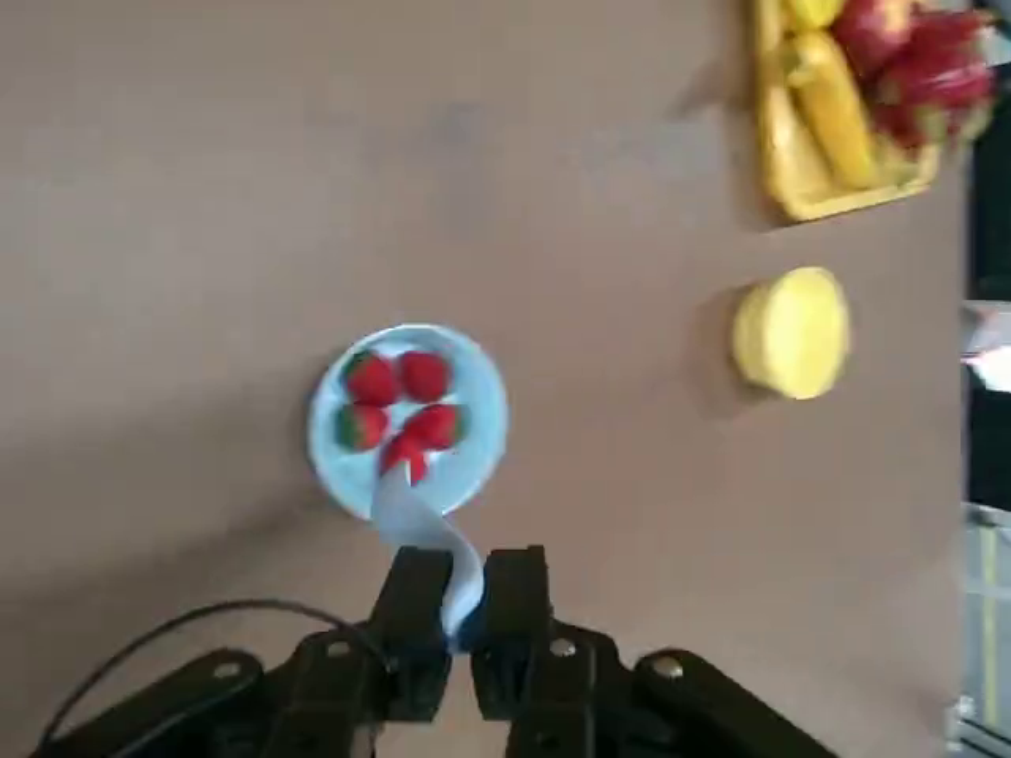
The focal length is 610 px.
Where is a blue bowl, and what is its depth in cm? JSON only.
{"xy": [411, 417], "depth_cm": 38.6}
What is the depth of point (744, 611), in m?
0.615
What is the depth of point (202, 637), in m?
0.354
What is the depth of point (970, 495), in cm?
135.7
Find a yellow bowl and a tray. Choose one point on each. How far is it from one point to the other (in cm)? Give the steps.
Yellow bowl: pixel (790, 330), depth ~ 56.1 cm
Tray: pixel (787, 150), depth ~ 53.7 cm
Offset across the image ~ 15.8 cm
Depth offset = 56.1 - 53.7 = 2.4 cm
Straight-line distance = sqrt(offset across the image**2 + depth offset**2) = sqrt(15.8**2 + 2.4**2) = 16.0 cm
